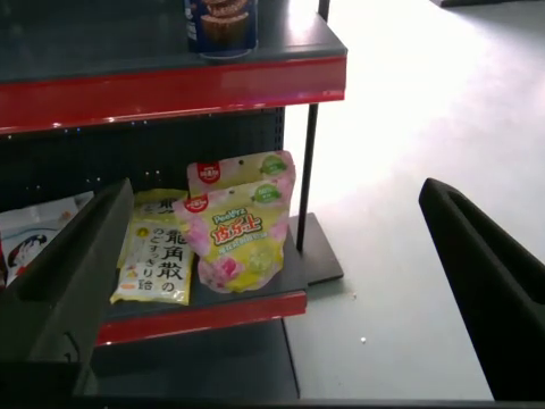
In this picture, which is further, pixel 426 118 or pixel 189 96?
pixel 426 118

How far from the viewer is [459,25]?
2419mm

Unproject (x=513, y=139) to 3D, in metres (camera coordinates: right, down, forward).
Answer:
(1.070, -0.291, 1.727)

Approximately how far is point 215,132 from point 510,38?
238.9 cm

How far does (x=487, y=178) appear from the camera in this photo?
1.559 m

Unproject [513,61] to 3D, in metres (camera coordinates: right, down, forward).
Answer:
(1.323, -0.786, 2.136)

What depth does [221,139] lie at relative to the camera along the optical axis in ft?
2.406

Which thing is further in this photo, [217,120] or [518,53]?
[518,53]

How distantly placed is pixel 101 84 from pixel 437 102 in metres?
1.868

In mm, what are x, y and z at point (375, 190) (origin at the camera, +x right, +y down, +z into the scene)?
(397, -55, 1474)

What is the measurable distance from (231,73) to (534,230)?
4.842 feet

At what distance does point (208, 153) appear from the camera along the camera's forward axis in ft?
2.464

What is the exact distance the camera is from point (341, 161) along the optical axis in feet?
5.166

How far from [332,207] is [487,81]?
4.075ft

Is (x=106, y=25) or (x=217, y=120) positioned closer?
(x=106, y=25)

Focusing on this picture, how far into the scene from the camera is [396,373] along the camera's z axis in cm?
103.1

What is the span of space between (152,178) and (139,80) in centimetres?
48.7

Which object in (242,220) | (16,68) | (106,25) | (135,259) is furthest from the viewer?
(135,259)

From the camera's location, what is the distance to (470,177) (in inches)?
61.35

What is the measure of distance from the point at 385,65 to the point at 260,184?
179.5cm

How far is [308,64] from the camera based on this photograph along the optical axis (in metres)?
0.329

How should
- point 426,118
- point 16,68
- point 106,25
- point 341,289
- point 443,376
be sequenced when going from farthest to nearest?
1. point 426,118
2. point 341,289
3. point 443,376
4. point 106,25
5. point 16,68

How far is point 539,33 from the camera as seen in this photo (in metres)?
2.383
